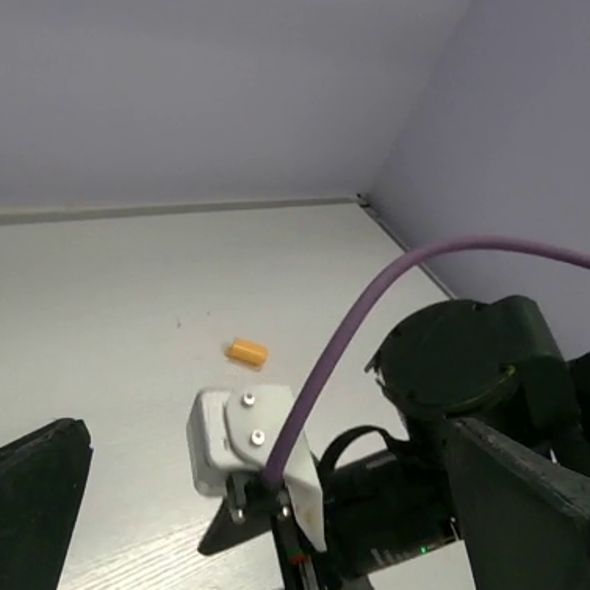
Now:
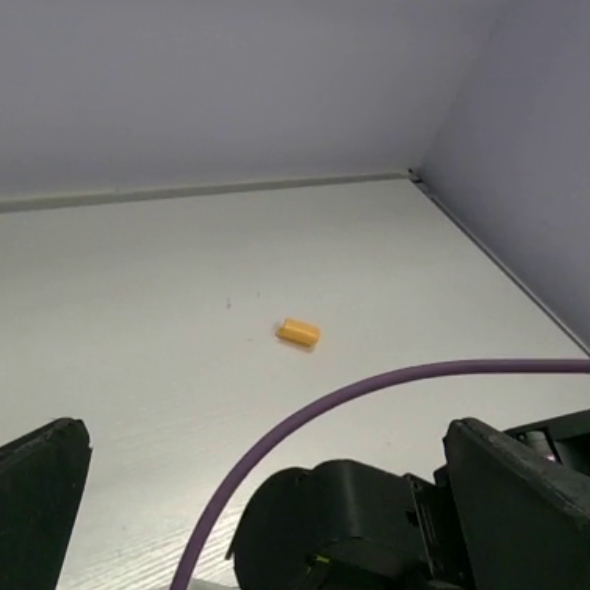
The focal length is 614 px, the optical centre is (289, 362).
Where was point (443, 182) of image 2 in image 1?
[390, 207]
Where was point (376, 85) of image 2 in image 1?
[326, 113]
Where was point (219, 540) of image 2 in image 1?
[166, 556]
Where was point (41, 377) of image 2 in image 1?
out of view
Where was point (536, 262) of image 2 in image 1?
[476, 285]
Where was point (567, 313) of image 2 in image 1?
hidden
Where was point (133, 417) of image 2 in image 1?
hidden
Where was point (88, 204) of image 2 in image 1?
[39, 221]
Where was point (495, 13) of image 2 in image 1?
[438, 50]
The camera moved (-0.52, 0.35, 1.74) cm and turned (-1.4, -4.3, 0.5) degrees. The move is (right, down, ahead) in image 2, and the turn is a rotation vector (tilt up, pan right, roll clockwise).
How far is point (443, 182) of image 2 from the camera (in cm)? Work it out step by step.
Match in image 1: (390, 207)
Lens distortion: small
Without the rotation = (390, 207) rotated by (1.4, 4.3, -0.5) degrees = (437, 187)
Shift in x = 437 - 443 = -6 px, too small to triangulate
Estimated depth ≈ 104.2 cm
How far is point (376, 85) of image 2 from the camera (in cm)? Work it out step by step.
Match in image 1: (326, 113)
Lens distortion: small
Without the rotation = (326, 113) rotated by (1.4, 4.3, -0.5) degrees = (371, 93)
Shift in y = 93 - 85 = 8 px, too small to triangulate
Estimated depth ≈ 87.0 cm
